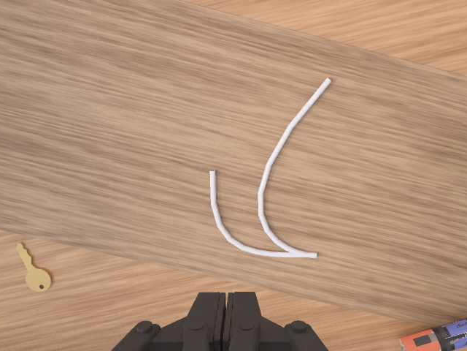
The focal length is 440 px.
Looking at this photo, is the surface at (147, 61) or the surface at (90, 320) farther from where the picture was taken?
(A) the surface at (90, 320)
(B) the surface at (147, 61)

A

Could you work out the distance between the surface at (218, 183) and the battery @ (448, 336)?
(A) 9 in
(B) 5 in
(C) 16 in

A

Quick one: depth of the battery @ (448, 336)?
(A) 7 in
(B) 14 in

B

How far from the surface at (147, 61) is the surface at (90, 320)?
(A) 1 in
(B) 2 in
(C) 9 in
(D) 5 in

C

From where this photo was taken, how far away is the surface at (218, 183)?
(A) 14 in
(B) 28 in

A

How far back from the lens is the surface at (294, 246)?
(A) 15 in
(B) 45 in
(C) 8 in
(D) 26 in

A

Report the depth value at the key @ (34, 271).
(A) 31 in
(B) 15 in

B

